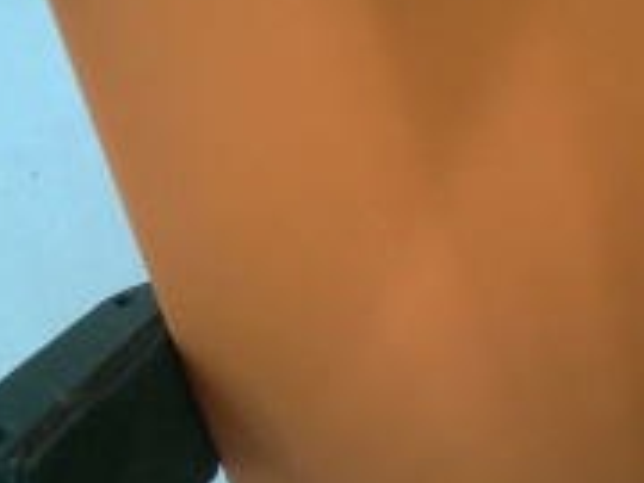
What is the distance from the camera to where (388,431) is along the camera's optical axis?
80 mm

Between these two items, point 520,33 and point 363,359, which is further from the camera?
point 363,359

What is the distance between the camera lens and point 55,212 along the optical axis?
183 millimetres

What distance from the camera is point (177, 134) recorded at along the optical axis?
0.201 feet

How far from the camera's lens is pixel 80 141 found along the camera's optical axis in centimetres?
18.6

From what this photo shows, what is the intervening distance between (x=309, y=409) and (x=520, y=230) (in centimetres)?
3.2

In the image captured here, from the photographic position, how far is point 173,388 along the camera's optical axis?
0.269 ft

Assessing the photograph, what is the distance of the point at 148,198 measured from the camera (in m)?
0.067

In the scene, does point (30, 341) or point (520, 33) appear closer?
point (520, 33)

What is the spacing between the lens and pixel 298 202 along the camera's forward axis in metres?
0.063

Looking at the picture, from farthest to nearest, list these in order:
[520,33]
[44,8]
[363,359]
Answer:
[44,8], [363,359], [520,33]

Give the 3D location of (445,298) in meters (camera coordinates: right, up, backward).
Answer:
(0.011, -0.005, -0.066)

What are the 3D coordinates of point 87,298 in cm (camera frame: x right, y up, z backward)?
(-4.8, -1.2, -17.6)

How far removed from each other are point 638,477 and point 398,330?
0.032 metres

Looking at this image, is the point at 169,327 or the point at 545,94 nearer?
the point at 545,94

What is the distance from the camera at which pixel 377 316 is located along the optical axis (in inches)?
2.73

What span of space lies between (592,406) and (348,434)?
2.5 centimetres

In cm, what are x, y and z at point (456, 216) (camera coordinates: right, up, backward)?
(1.0, 0.2, -6.0)

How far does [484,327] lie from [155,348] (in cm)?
3.2

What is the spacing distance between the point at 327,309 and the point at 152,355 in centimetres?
1.9

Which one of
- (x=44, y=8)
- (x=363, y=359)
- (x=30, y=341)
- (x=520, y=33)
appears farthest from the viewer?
(x=44, y=8)

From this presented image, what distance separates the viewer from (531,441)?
7.6 cm
